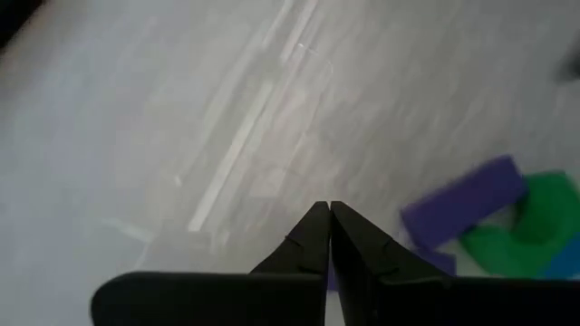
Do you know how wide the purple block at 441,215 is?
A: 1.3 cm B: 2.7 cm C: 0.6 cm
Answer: B
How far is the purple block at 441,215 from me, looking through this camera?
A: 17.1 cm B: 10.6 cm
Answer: A
